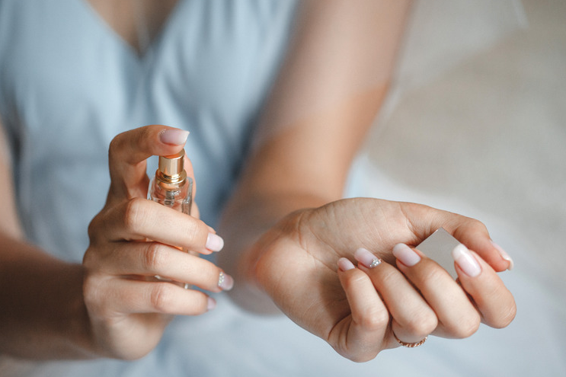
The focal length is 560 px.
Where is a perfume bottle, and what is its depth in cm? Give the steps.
Position in the image: (172, 190)
Opposite edges: (171, 154), (183, 287)
Apparent size = sqrt((183 - 171)^2 + (287 - 154)^2) = 134 px
True size ≈ 7.5 cm
Distance = focal length * true size / apparent size = 560 * 7.5 / 134 = 31.3 cm
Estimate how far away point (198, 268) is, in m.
0.33
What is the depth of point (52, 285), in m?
0.42
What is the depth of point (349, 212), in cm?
34.2
